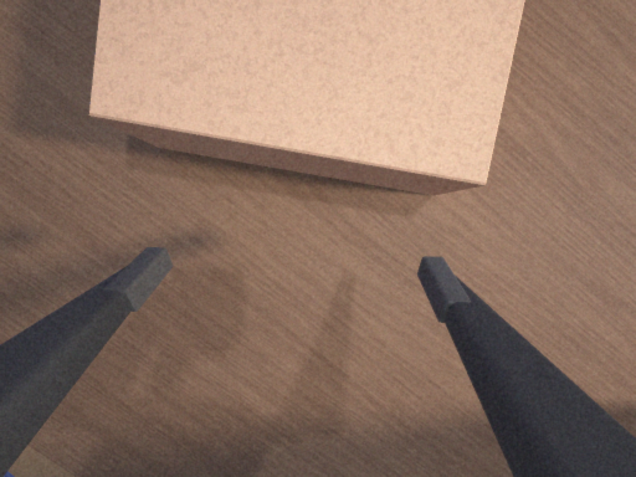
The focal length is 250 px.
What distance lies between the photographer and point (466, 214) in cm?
13.7

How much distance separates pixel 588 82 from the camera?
0.13m

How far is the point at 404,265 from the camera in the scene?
5.44 inches

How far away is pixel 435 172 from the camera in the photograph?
93 millimetres

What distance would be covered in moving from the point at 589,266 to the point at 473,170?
0.11m

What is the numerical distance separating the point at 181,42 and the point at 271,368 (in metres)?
0.15

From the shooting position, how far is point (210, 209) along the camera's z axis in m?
0.13

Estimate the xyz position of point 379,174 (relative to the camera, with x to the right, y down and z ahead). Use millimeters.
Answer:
(26, -27, 106)

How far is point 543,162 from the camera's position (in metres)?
0.14

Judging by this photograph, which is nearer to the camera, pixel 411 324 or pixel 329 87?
pixel 329 87

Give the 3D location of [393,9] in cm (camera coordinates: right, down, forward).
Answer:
(2.6, -8.0, 8.8)

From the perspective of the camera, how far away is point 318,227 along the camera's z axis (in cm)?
13.6

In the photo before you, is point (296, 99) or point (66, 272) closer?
point (296, 99)

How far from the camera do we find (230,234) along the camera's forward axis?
0.444 feet

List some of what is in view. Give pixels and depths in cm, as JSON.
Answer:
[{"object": "box", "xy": [313, 83], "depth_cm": 9.0}]

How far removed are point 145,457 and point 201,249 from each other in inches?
4.87

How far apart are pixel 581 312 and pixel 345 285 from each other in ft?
0.44
